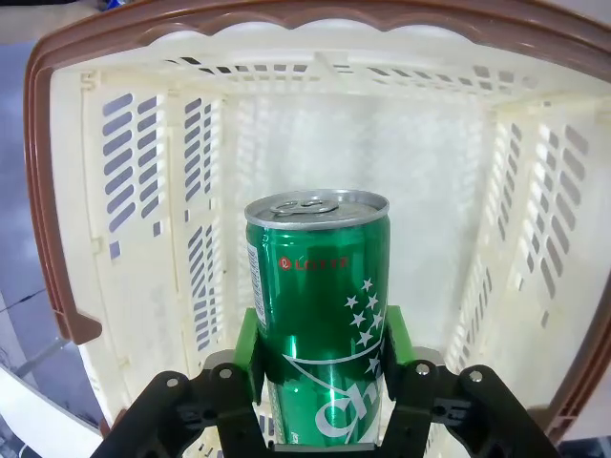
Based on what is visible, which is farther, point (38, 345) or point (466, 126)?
point (38, 345)

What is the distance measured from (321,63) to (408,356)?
0.451 feet

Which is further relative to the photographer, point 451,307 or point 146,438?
point 451,307

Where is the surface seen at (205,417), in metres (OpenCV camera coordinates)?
(-0.030, 0.056, 0.092)

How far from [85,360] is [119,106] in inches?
5.76

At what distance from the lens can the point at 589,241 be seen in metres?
0.102

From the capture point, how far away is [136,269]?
0.204 m

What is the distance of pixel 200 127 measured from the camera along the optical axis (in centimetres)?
25.9

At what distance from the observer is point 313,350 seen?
11.3 cm

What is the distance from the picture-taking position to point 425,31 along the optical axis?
7.9 cm

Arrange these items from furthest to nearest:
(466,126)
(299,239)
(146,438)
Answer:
1. (466,126)
2. (299,239)
3. (146,438)

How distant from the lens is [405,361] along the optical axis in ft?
0.355

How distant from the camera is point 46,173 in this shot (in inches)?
4.95

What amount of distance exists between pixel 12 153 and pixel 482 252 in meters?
2.099

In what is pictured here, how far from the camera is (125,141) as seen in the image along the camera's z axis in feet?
0.587

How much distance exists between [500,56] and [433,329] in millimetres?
277

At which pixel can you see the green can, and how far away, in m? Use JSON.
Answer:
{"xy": [317, 305], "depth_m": 0.109}

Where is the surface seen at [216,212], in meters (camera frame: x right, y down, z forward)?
(-0.080, -0.020, 0.309)
